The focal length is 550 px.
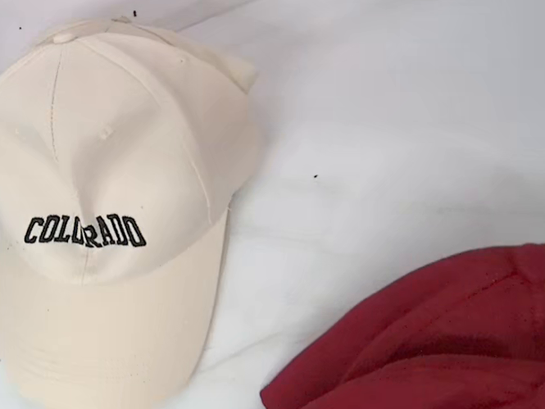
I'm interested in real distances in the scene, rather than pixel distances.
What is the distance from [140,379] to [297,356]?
9.4 cm

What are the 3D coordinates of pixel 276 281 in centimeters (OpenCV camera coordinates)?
(0.0, 4.7, 37.6)

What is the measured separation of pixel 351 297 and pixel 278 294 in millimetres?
43

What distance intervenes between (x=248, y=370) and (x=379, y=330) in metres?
0.094

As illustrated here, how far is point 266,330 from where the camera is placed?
0.366 m

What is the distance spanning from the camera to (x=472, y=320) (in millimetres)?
275

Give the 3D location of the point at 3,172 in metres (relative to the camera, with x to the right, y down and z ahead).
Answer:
(-0.174, -0.022, 0.334)

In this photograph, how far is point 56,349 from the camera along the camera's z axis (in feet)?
1.091

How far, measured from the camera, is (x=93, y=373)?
329mm

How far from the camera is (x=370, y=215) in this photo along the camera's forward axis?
38.9cm

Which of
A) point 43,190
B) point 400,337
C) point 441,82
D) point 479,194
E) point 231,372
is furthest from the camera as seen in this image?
point 441,82

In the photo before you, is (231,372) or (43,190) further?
(231,372)

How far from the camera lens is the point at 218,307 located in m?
0.371

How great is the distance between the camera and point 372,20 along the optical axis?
438 mm

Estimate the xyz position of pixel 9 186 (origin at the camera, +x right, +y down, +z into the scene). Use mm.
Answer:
(-170, -13, 335)

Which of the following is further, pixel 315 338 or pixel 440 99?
pixel 440 99

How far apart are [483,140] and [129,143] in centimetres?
21.8

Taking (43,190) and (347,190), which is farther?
(347,190)

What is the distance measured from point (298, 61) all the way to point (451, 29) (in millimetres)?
94

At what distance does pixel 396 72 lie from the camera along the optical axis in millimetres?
423

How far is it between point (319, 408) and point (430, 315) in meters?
0.063

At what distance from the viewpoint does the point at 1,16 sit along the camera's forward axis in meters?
0.468

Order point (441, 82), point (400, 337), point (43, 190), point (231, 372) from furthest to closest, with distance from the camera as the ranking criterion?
point (441, 82), point (231, 372), point (43, 190), point (400, 337)
